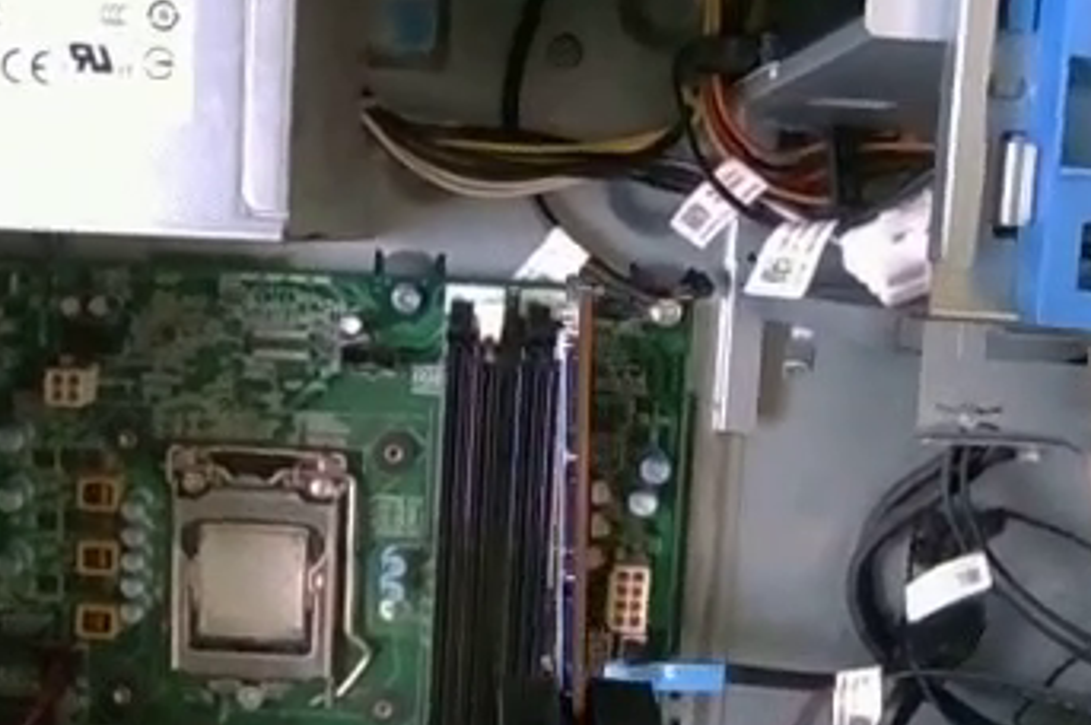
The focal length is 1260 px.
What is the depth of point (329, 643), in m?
0.356
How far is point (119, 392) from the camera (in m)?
0.352
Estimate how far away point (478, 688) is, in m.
0.356
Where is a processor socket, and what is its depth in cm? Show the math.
Location: (262, 513)
Edge pixels: (260, 449), (260, 678)
Apparent size = 678 - 449 = 229 px
Real size ≈ 6.5 cm
Distance = focal length × real size / apparent size = 1260 × 6.5 / 229 = 35.8 cm
